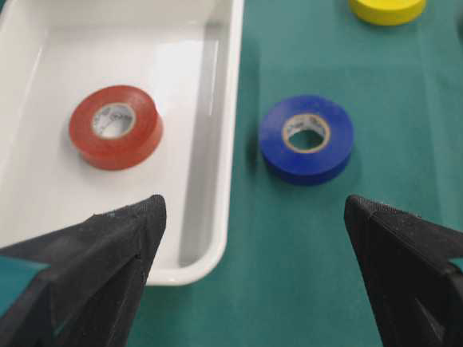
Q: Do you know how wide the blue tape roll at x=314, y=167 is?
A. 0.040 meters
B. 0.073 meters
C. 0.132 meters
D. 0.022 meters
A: B.
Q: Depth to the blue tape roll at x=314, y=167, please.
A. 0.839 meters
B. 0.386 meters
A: B.
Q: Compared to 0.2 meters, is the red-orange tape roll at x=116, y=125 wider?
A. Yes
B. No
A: B.
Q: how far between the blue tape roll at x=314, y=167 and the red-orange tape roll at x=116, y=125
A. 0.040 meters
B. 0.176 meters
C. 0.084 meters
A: B.
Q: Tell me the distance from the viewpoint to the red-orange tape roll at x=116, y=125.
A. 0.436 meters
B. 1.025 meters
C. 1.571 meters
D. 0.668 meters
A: A.
